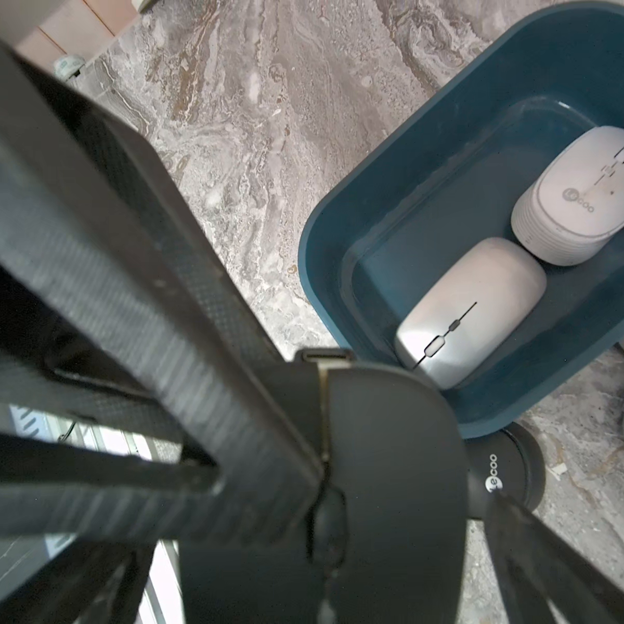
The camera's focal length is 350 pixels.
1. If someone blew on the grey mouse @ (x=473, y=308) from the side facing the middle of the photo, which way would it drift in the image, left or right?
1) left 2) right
2
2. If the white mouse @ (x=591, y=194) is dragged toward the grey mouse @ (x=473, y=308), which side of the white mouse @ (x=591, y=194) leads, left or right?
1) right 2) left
2
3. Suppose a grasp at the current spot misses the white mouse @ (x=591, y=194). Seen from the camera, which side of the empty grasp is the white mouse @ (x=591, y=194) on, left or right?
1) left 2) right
2
